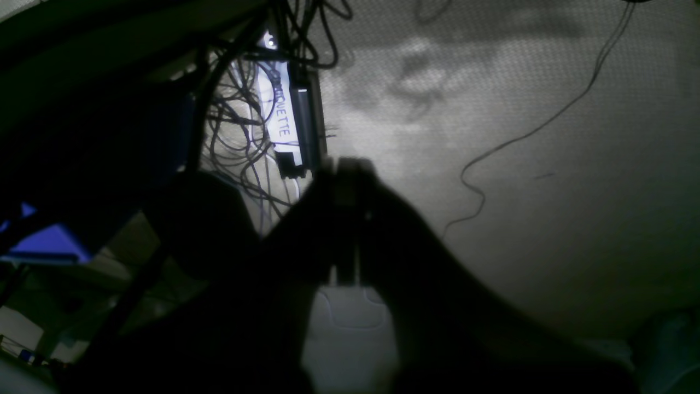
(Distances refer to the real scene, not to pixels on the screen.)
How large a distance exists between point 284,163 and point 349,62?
10.17 inches

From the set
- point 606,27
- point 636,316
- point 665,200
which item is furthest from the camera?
point 636,316

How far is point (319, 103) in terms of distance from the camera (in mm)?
619

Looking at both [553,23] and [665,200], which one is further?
[665,200]

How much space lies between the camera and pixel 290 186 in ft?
2.505

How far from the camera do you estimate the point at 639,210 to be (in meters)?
0.771

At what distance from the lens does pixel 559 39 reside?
0.543m

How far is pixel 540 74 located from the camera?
1.905ft

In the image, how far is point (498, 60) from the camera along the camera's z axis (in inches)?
22.37

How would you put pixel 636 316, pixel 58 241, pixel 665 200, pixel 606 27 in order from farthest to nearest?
1. pixel 636 316
2. pixel 665 200
3. pixel 606 27
4. pixel 58 241

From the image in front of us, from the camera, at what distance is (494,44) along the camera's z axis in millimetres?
551

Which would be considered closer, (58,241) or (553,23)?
(58,241)

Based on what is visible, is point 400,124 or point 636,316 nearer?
point 400,124

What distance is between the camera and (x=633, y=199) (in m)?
0.750

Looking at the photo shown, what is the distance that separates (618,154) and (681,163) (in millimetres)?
163

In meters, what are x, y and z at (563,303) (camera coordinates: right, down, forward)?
(0.728, 0.363, 1.020)

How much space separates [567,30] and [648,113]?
27.5cm

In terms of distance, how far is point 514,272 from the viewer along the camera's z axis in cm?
92.6

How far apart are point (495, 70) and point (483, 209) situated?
1.158ft

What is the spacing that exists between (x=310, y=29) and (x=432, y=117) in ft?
0.972

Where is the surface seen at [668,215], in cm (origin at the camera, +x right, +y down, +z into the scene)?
(83.9, 4.7, 78.0)

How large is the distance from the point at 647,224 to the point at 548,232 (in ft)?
0.843

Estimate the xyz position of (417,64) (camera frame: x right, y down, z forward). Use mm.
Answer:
(128, -256, 576)
